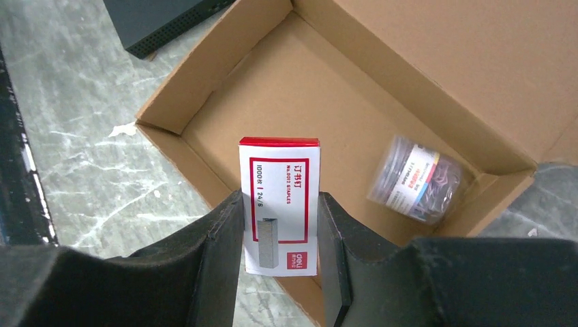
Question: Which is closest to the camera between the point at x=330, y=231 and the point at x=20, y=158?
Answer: the point at x=330, y=231

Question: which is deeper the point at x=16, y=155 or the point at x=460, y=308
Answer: the point at x=16, y=155

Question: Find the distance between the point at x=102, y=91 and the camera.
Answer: roughly 13.3 inches

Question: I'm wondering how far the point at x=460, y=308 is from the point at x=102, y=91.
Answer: roughly 15.8 inches

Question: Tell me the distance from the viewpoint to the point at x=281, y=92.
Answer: roughly 11.8 inches

